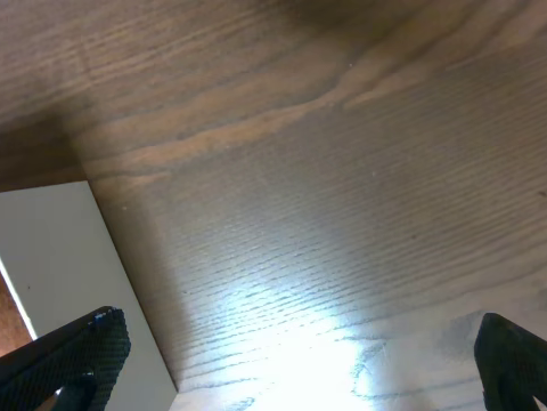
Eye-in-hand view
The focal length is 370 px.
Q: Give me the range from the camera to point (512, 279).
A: Roughly 0.269 m
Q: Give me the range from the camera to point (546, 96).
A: Roughly 0.249 m
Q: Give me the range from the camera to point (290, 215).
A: Roughly 0.278 m
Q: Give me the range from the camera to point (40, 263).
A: Roughly 0.212 m
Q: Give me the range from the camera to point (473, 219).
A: Roughly 0.266 m
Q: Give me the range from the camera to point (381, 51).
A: Roughly 0.255 m
